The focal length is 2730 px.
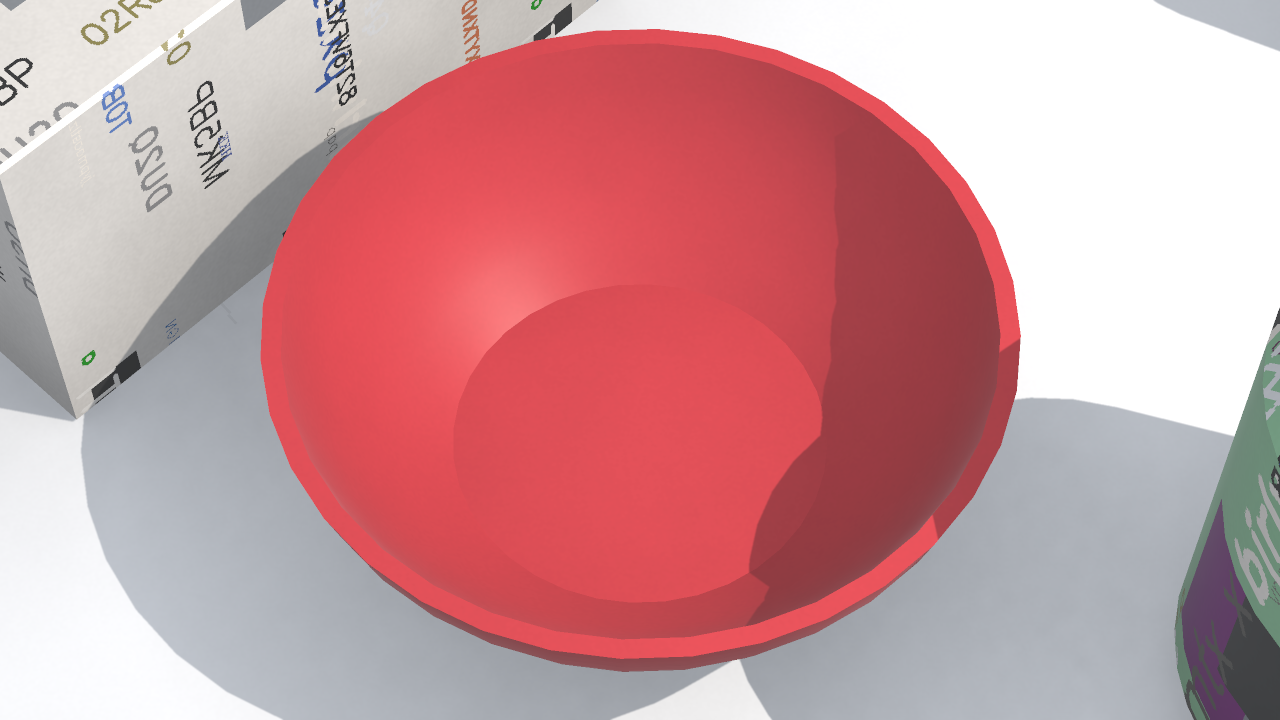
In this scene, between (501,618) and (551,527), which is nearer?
(501,618)

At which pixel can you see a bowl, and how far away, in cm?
[640, 348], 44.1 cm

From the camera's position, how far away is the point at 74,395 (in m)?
0.432

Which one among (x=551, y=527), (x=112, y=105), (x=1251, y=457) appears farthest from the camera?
(x=551, y=527)

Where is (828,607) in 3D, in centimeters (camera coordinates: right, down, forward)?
(2.6, 3.4, 37.8)

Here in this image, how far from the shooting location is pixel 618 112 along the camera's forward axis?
17.36 inches

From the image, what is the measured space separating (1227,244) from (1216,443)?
0.040 metres

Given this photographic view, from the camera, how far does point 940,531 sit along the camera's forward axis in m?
0.384

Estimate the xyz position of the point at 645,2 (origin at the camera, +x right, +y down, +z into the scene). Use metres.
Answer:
(0.001, -0.064, 0.487)

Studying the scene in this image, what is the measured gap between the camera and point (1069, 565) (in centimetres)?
42.4

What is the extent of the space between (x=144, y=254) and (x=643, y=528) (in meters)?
0.088

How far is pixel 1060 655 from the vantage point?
1.362 feet

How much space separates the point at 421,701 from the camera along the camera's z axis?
41.1 centimetres

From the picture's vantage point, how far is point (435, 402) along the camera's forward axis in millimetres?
432

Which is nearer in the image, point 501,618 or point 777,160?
point 501,618

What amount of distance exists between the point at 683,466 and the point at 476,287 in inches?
1.79

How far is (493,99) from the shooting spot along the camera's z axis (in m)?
0.434
